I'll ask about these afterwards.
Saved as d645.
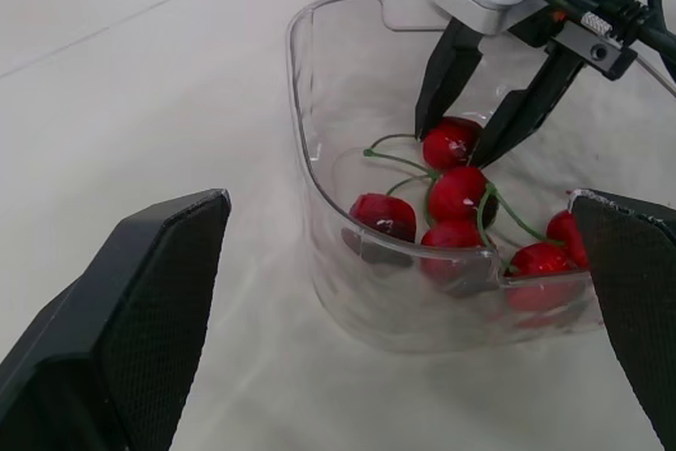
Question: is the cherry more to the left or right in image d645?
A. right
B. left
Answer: A.

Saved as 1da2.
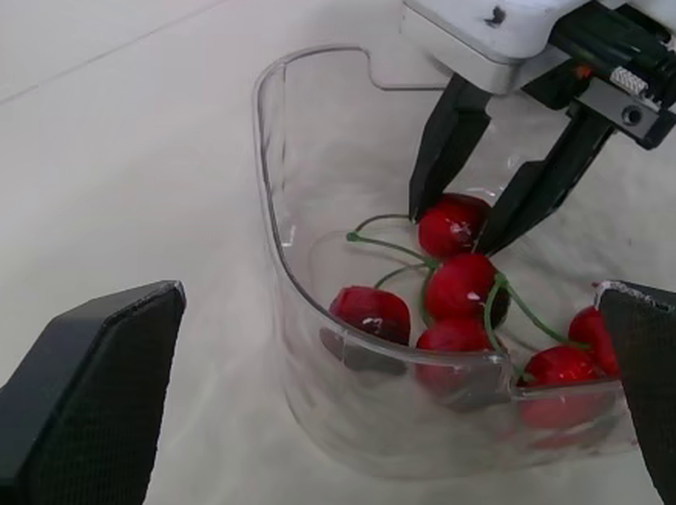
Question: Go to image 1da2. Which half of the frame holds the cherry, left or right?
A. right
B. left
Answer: A.

